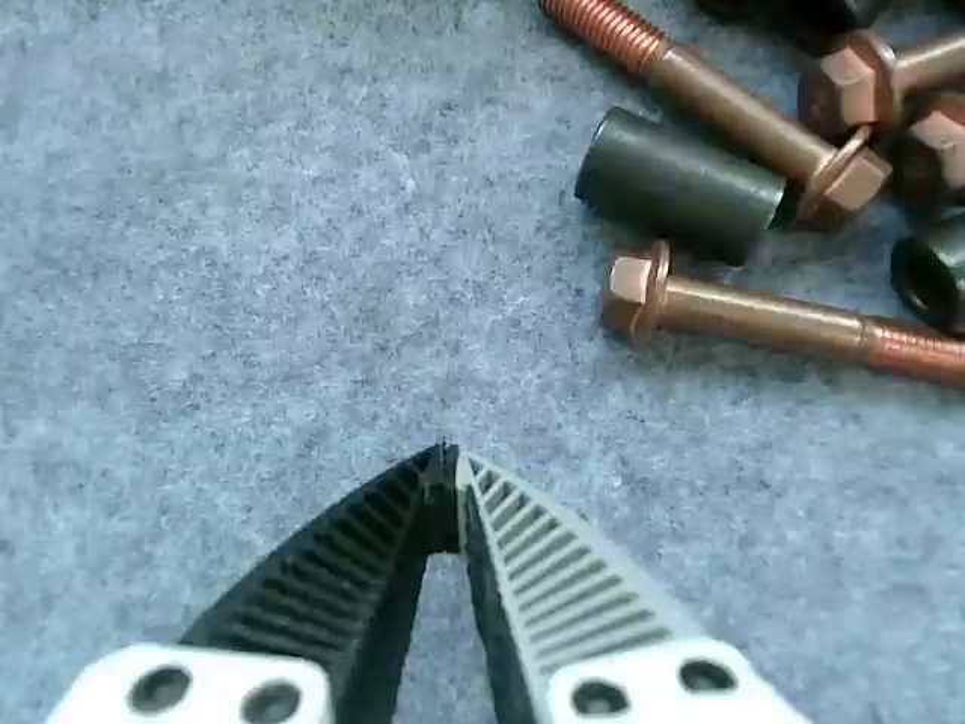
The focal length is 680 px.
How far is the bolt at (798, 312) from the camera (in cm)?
14.0
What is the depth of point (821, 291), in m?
0.149
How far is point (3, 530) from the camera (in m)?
0.164
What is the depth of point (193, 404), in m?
0.160
